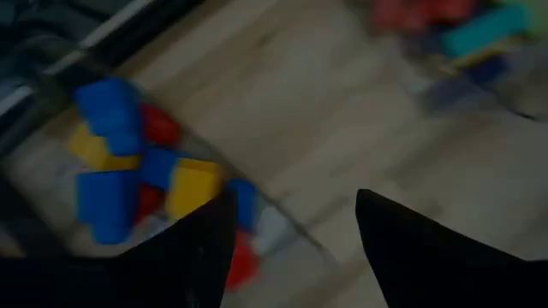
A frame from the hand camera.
gripper nearer the red block seen at (x=163, y=128) vs the yellow block seen at (x=88, y=146) = the red block
the blue block seen at (x=160, y=158) forward distance from tips along the gripper's axis = 12.9 cm
end effector lateral offset to the blue block seen at (x=160, y=158) = 11.1 cm to the left
